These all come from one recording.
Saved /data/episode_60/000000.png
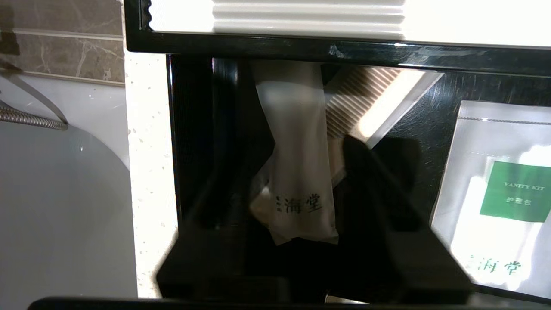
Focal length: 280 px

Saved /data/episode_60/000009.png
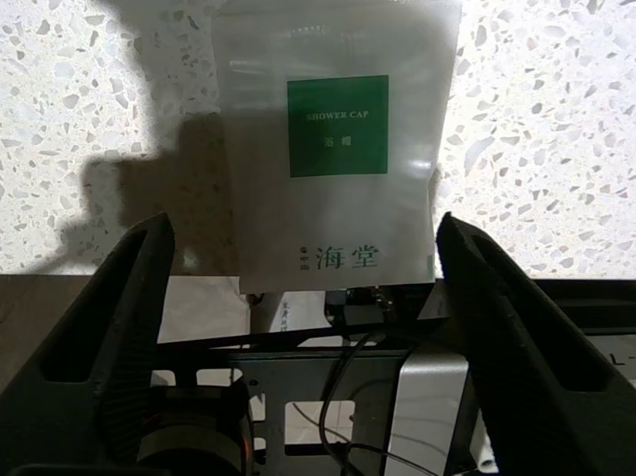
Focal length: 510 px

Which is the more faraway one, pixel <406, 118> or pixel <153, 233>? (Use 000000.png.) pixel <153, 233>
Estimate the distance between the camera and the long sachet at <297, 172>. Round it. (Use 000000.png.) 14 centimetres
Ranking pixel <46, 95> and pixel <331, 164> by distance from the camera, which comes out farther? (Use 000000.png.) pixel <46, 95>
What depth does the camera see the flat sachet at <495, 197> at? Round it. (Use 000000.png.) 14 centimetres
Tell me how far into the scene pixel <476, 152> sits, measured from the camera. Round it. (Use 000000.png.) 13 centimetres
